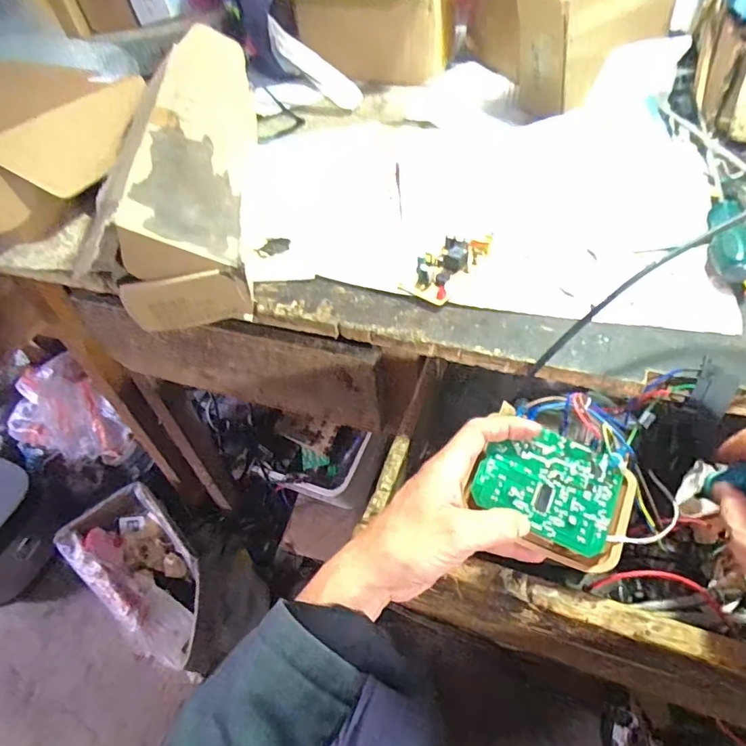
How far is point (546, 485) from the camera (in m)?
0.354
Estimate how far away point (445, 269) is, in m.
0.443
